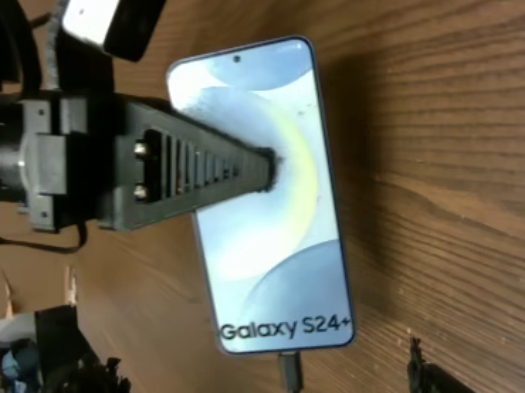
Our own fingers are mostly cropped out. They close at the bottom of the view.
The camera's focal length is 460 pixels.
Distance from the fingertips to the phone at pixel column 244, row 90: 16 cm.
